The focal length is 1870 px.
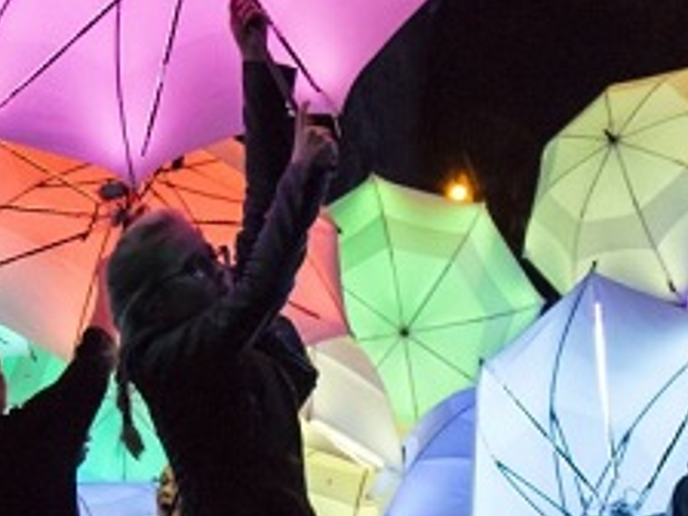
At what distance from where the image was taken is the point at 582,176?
9.64m

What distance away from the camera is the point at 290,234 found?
3.68 m

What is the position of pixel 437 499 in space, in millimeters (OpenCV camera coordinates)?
(312, 802, 6198)

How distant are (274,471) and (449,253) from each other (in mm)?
4555

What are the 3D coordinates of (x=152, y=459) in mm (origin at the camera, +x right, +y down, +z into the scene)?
(-731, 768, 7150)

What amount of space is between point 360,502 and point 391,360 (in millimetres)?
1153

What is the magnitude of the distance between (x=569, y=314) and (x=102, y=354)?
4.35 ft

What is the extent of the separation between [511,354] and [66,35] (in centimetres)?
156

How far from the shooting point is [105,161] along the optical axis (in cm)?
538

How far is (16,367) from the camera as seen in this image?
7535 millimetres

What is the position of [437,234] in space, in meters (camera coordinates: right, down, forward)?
(0.43, -0.10, 8.52)

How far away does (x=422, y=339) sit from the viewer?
330 inches

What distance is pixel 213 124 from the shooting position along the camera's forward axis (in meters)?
5.48

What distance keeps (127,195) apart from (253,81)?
241 centimetres

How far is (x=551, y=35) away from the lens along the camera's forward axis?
60.5 ft

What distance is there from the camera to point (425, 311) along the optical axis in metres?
8.40

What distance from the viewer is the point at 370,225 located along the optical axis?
337 inches

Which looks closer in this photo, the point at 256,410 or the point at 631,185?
the point at 256,410

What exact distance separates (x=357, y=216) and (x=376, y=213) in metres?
0.09
